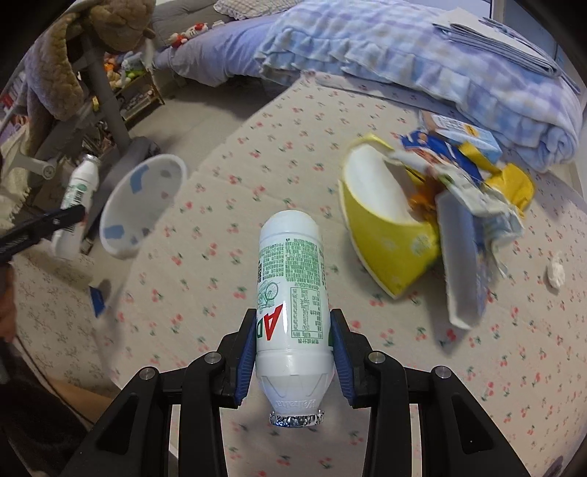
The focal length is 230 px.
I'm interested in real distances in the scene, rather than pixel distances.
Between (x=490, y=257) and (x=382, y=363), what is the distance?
158mm

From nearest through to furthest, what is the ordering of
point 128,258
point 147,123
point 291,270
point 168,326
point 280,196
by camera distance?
point 291,270 < point 168,326 < point 280,196 < point 128,258 < point 147,123

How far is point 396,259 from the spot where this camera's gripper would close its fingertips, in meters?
0.08

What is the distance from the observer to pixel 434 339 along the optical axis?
6.03 inches

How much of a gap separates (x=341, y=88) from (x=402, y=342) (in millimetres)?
384

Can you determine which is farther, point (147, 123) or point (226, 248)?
point (147, 123)

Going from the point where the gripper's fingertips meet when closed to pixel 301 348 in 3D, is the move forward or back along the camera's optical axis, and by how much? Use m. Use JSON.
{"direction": "back", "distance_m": 0.037}

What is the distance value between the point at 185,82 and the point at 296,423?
6.745ft

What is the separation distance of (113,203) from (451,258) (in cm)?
47.0

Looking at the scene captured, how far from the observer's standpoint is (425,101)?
25.2 cm

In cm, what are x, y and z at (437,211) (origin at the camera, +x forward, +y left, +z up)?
(13.2, -9.8, 3.3)

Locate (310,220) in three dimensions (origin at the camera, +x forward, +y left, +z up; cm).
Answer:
(13.1, -0.9, 2.2)

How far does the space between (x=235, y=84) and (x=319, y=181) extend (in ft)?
3.96

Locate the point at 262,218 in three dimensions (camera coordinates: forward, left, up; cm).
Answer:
(21.9, 3.3, 3.9)

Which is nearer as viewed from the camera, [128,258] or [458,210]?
[458,210]

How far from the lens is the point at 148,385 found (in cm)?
5.6

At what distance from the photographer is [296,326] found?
96 mm

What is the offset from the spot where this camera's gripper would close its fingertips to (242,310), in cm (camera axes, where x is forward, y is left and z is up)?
(5.7, 4.6, -0.8)

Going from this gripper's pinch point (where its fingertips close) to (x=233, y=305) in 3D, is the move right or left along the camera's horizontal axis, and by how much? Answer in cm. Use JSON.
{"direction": "left", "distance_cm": 5.4}

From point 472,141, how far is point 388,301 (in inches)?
9.08

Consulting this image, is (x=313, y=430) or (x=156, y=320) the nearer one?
(x=313, y=430)

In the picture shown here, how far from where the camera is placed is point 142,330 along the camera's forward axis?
7.48 inches

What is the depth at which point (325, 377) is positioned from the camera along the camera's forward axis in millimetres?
92

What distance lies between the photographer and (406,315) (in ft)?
0.54

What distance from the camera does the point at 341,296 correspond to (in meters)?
0.18

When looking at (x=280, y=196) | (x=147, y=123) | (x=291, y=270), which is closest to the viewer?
(x=291, y=270)

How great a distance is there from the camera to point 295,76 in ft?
1.44
